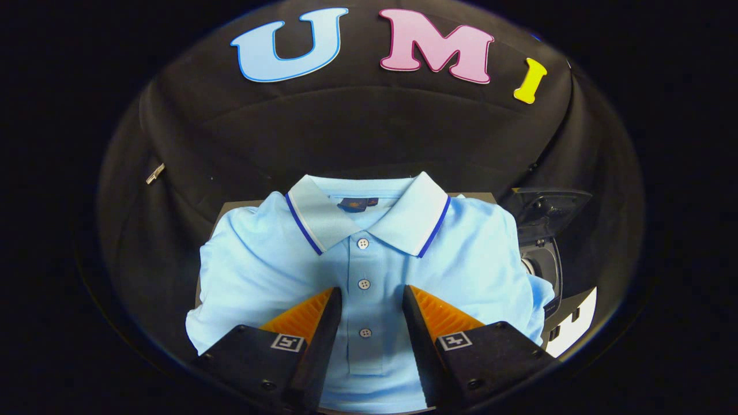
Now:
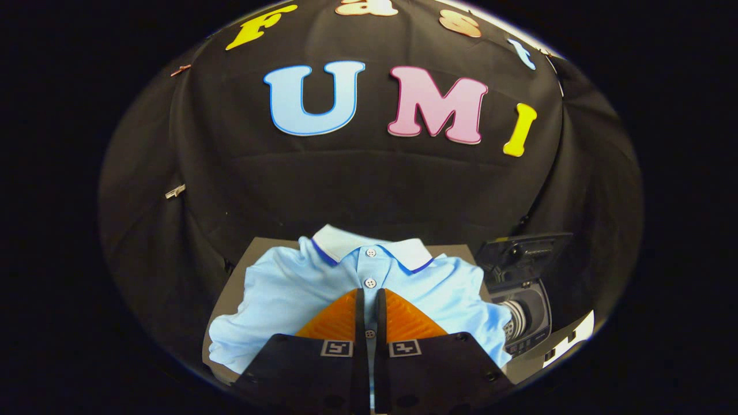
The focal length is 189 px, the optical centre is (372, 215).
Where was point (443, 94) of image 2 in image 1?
[443, 35]
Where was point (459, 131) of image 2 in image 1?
[465, 70]
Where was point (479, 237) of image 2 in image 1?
[485, 183]
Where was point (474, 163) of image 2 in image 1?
[484, 102]
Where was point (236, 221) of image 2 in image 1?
[223, 185]
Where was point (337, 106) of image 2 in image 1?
[317, 47]
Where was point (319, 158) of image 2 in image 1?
[300, 101]
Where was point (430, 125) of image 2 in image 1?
[431, 61]
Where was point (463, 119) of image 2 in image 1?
[469, 59]
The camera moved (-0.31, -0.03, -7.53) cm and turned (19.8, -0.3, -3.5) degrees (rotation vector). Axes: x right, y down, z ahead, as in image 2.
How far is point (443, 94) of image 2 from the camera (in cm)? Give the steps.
Same point in image 1: (443, 35)
Lens distortion: too large to triangulate
Depth by eye: about 46.8 cm
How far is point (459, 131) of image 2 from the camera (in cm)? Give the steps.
Same point in image 1: (465, 70)
Lens distortion: too large to triangulate
Depth by eye: about 55.6 cm
